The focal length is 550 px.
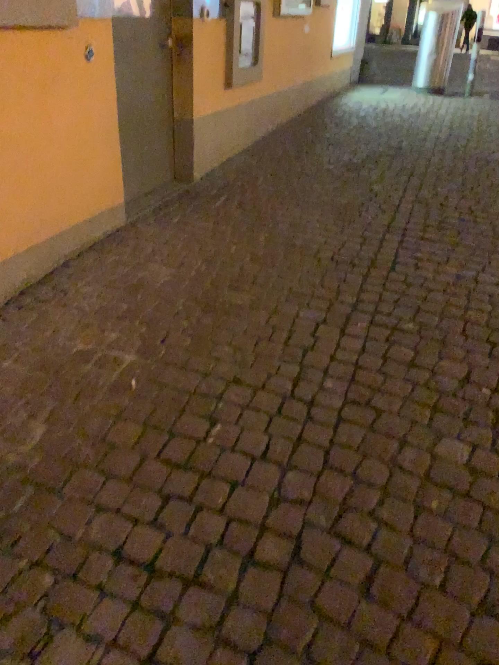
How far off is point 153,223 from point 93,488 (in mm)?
2097

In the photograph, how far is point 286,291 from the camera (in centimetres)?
270

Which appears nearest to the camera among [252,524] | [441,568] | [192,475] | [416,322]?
[441,568]

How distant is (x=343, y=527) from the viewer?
4.99ft

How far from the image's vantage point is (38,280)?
2.61 metres

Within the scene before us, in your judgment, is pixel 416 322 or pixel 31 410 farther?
pixel 416 322

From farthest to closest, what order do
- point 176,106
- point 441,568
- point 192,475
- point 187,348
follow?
1. point 176,106
2. point 187,348
3. point 192,475
4. point 441,568

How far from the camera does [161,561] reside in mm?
1411

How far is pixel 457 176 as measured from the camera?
15.2 feet

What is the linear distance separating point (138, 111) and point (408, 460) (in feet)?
8.83

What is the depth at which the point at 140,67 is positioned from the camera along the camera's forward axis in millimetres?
3316

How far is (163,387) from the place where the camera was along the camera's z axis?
2.01 m

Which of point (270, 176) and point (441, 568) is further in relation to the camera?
point (270, 176)

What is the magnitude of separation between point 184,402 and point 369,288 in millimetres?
1253

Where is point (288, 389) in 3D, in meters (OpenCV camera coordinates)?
(0.15, 0.24, 2.04)

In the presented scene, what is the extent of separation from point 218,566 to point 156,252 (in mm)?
1949

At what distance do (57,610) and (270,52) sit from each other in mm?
4643

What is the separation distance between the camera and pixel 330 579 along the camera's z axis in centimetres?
138

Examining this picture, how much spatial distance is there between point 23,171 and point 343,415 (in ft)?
5.56

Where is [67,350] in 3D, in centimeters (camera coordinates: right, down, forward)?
(-71, 10, 217)

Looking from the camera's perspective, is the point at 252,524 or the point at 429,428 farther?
the point at 429,428

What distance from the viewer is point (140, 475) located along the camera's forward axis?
165cm

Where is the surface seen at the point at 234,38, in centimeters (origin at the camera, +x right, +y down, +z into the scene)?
(-11, -213, 410)
